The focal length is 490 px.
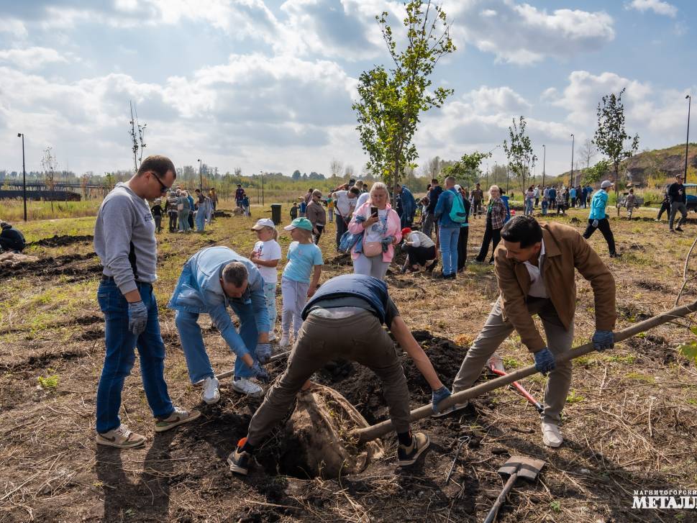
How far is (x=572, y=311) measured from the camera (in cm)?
351

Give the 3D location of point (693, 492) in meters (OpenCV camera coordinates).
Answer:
(2.24, 1.50, 3.19)

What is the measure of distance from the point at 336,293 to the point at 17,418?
3.37 m

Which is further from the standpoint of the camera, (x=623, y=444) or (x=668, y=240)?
(x=668, y=240)

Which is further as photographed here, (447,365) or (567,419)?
(447,365)

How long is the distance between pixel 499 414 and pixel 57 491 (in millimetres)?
3411

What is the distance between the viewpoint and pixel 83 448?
12.8ft

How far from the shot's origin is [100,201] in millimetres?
36625

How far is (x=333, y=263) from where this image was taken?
38.5 ft

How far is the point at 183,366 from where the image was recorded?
5591 millimetres

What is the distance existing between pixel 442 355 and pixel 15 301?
25.3 feet

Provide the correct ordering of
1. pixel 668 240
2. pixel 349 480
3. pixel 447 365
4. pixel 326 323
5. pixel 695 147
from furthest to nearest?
pixel 695 147 → pixel 668 240 → pixel 447 365 → pixel 349 480 → pixel 326 323

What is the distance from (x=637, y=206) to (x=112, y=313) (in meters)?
31.3

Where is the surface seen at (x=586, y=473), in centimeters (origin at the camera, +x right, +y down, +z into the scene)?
(167, 148, 345)

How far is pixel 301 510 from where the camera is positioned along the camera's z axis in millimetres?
3195

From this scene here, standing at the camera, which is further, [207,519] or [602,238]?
[602,238]

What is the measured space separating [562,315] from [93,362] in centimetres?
509

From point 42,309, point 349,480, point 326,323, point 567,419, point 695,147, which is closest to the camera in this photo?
point 326,323

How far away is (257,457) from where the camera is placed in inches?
158

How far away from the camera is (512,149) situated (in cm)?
4050

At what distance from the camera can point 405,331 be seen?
10.7 feet

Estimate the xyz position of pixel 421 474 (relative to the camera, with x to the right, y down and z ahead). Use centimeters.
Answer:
(52, 150, 349)

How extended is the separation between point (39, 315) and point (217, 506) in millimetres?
5981
